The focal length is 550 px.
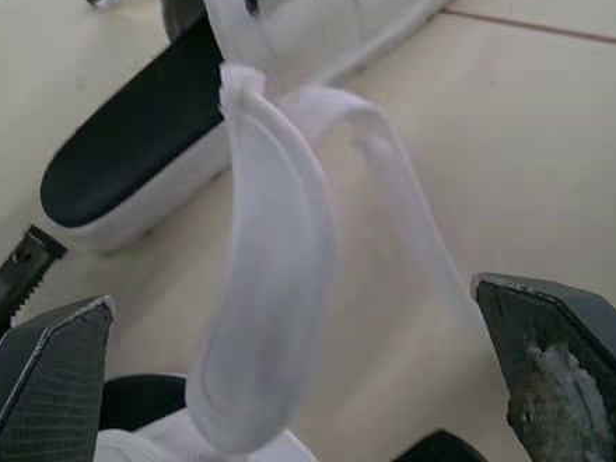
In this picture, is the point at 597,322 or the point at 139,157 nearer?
the point at 597,322

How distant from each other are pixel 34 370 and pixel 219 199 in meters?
0.20

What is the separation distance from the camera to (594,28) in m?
0.23

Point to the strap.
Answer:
[276,247]

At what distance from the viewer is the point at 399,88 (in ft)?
0.83

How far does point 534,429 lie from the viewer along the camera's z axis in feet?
0.28

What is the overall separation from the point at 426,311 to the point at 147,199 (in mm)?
138

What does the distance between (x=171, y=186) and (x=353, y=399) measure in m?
0.13

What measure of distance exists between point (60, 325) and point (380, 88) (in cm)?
20.9

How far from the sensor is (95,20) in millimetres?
430

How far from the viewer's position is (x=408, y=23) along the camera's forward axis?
10.33 inches

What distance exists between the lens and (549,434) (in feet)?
0.26

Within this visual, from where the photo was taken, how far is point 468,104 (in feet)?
0.77

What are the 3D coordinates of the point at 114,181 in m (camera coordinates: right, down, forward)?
(-0.092, -0.023, 0.255)

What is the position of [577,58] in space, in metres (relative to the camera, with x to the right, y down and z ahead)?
(0.104, -0.067, 0.226)

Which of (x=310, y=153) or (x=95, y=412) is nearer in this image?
(x=95, y=412)

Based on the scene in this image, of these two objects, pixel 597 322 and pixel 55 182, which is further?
pixel 55 182

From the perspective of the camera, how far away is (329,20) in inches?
9.73
